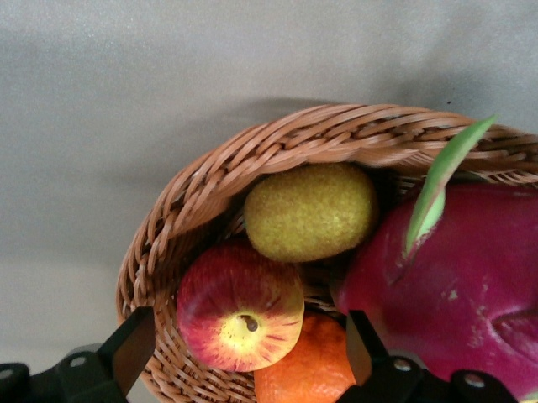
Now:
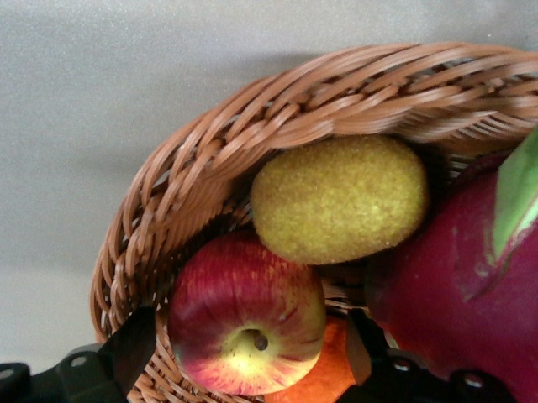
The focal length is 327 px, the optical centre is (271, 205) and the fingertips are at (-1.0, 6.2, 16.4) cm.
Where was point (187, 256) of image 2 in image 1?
[191, 259]
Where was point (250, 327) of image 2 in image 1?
[243, 313]
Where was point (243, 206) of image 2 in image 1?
[237, 217]
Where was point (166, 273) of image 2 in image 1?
[174, 272]
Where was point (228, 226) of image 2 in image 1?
[224, 234]
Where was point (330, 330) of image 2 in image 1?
[309, 322]
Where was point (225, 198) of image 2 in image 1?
[223, 211]
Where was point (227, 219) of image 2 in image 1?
[223, 228]
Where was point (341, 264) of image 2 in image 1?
[315, 264]
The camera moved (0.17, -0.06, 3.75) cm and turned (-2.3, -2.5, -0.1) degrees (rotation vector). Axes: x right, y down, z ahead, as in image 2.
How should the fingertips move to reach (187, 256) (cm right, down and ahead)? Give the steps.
In image 1: (191, 259)
Lens distortion: small
Without the rotation = (191, 259) rotated by (2.3, 2.5, 0.1) degrees = (206, 245)
Shift in x = 206 − 187 = 19 px
Pixels from centre = 206 − 271 = -65 px
Depth = (focal length × move right − pixels from centre × move ahead) ÷ shift = (327 × 0.17 − (-65) × 3.75) ÷ 19 = (55.59 − (-243.75)) ÷ 19 = 299.34 ÷ 19 = 15.8 cm
Right of the camera = (x − centre x) × depth ÷ focal length = (187 − 271) × 15.8 ÷ 327 = -4.1 cm
Down from the camera = (y − centre y) × depth ÷ focal length = (256 − 205) × 15.8 ÷ 327 = 2.5 cm
Offset = (right, down, depth) − fingertips = (-4.1, 2.5, 15.8) − (-1.0, 6.2, 16.4) = (-3.1, -3.7, -0.6) cm
Between the fingers? no
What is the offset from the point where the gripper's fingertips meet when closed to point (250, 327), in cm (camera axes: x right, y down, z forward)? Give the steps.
In image 1: (243, 313)
Lens distortion: small
Without the rotation = (243, 313) rotated by (2.3, 2.5, 0.1) degrees = (257, 298)
Shift in y = 298 − 327 = -29 px
Pixels from centre = 298 − 205 = 93 px
Depth = (focal length × move down − pixels from centre × move ahead) ÷ shift = (327 × (-0.06) − 93 × 3.75) ÷ (-29) = (-19.62 − 348.75) ÷ (-29) = -368.37 ÷ (-29) = 12.7 cm
Right of the camera = (x − centre x) × depth ÷ focal length = (250 − 271) × 12.7 ÷ 327 = -0.8 cm
Down from the camera = (y − centre y) × depth ÷ focal length = (327 − 205) × 12.7 ÷ 327 = 4.7 cm
Offset = (right, down, depth) − fingertips = (-0.8, 4.7, 12.7) − (-1.0, 6.2, 16.4) = (0.2, -1.5, -3.7) cm
Between the fingers? maybe
